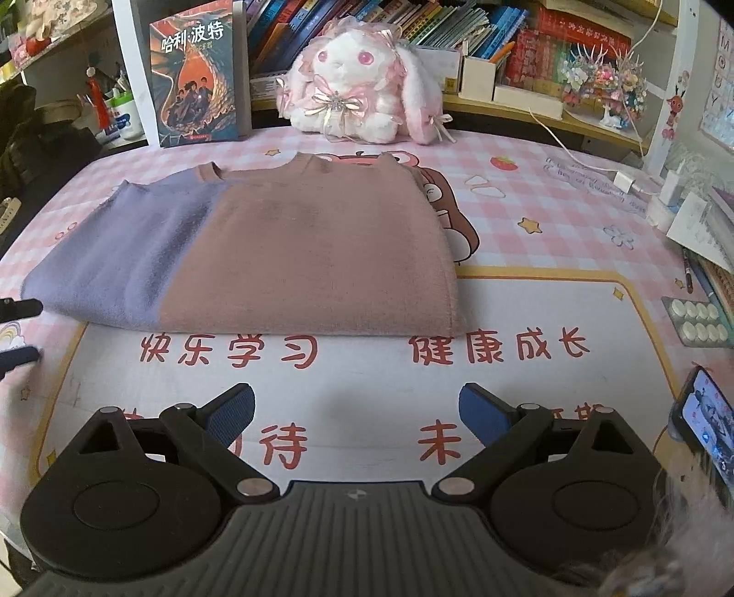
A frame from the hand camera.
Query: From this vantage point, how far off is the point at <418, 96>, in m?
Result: 0.358 m
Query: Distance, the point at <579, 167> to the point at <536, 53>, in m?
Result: 0.216 m
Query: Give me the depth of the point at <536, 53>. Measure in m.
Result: 0.393 m
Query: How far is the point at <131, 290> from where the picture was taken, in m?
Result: 0.216 m
